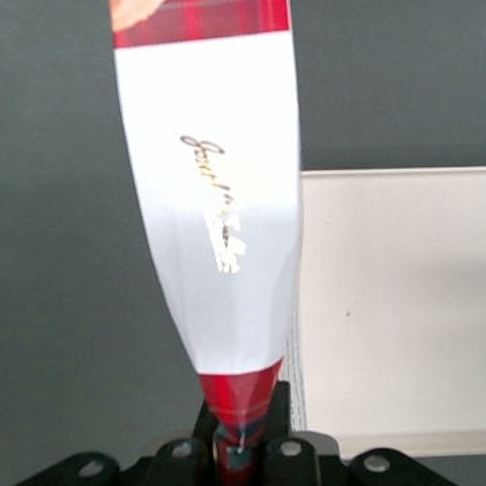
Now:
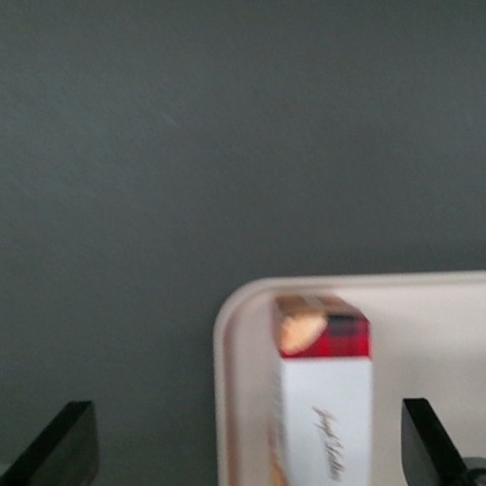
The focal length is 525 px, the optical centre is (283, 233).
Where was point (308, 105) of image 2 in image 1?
[348, 75]
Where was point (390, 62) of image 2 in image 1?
[404, 43]
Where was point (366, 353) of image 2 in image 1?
moved
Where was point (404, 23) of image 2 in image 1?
[414, 15]
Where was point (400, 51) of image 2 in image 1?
[411, 35]
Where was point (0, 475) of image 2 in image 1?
on the gripper
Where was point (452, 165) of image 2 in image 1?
[444, 114]
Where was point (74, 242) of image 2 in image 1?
hidden
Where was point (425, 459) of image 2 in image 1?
on the gripper
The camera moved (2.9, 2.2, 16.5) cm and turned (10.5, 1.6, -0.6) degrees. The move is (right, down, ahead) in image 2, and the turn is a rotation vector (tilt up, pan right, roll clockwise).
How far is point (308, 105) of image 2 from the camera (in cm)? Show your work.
Match in image 1: (348, 75)
Lens distortion: small
Without the rotation = (348, 75) rotated by (-10.5, -1.6, 0.6) degrees = (332, 176)
Shift in y = 176 - 105 = 71 px
Pixels from centre = 176 - 233 = -57 px
Depth = (focal length × move down - pixels from centre × move ahead) / shift = (525 × 2.2 - (-57) × 16.5) / 71 = (1155 - (-940.5)) / 71 = 2095.5 / 71 = 29.5 cm
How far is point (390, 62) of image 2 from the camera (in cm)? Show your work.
Match in image 1: (404, 43)
Lens distortion: small
Without the rotation = (404, 43) rotated by (-10.5, -1.6, 0.6) degrees = (385, 148)
Shift in y = 148 - 62 = 86 px
Pixels from centre = 148 - 233 = -85 px
Depth = (focal length × move down - pixels from centre × move ahead) / shift = (525 × 2.2 - (-85) × 16.5) / 86 = (1155 - (-1402.5)) / 86 = 2557.5 / 86 = 29.7 cm
